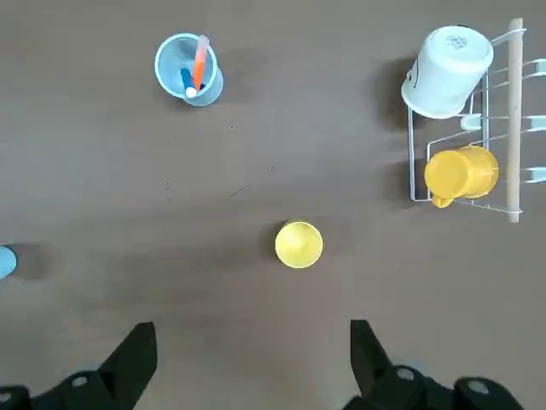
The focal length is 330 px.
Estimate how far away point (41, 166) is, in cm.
59.6
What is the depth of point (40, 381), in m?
0.668
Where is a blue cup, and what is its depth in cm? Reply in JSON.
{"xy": [175, 55], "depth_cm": 50.4}
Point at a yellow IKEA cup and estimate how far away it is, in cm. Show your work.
Pixel: (463, 172)
Opposite edges: (426, 184), (498, 163)
Apparent size = √((498 − 426)² + (184 − 163)²) = 75 px
Actual size ≈ 9.9 cm
Depth = focal length × actual size / apparent size = 330 × 9.9 / 75 = 43.6 cm
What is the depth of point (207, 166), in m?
0.593
